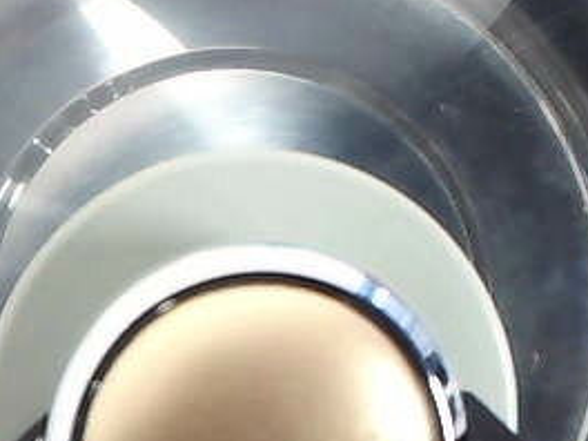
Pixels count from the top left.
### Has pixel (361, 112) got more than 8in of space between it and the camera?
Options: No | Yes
Yes

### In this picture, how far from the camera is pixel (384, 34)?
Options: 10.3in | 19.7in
10.3in

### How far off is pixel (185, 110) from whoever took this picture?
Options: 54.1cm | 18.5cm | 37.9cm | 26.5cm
26.5cm

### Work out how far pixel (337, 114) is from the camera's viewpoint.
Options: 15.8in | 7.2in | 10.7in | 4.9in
10.7in

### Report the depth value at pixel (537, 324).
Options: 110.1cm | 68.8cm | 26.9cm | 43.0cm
26.9cm

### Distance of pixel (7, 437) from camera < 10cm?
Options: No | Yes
No

